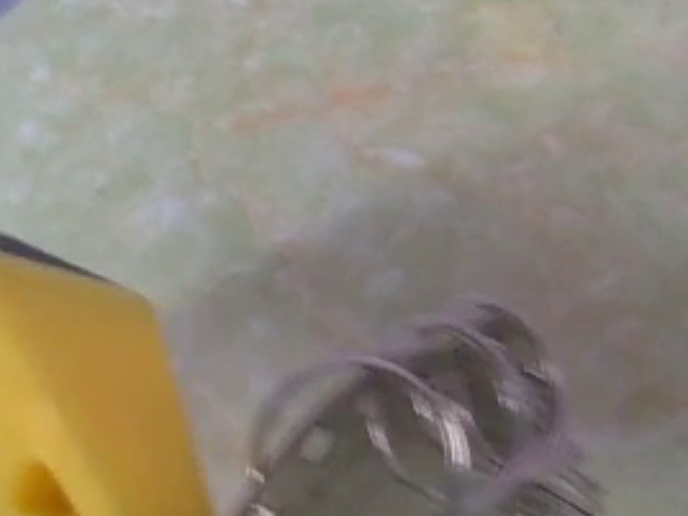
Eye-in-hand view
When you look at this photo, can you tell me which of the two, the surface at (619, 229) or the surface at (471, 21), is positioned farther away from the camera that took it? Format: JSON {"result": "surface at (471, 21)"}
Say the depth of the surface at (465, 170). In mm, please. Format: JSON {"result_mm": 391}
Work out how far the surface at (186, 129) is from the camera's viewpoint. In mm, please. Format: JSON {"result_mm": 472}
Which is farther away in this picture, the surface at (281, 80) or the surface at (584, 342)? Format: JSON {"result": "surface at (281, 80)"}
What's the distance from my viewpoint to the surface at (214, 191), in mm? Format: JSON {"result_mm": 439}
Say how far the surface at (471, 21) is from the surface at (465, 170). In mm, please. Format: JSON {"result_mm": 86}
